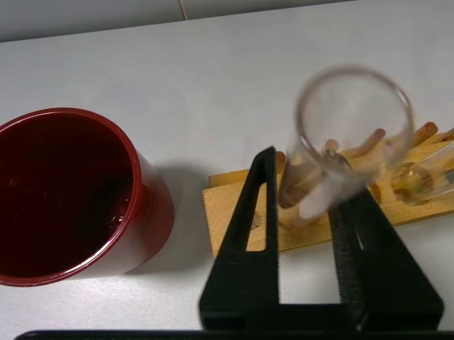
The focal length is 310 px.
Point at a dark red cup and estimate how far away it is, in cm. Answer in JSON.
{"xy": [59, 198], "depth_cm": 19.2}
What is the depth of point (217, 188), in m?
0.146
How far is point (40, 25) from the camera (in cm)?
26.7
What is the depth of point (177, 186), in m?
0.237
